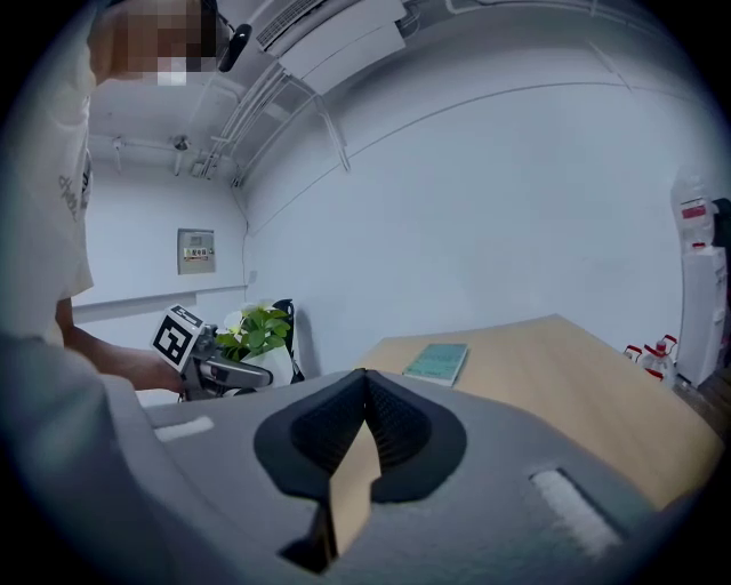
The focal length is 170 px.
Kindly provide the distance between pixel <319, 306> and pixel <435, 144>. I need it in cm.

143.8cm

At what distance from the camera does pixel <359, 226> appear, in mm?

1150mm

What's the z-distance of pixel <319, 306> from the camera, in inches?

56.2in

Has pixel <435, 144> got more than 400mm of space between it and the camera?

yes

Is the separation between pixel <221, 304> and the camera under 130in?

yes

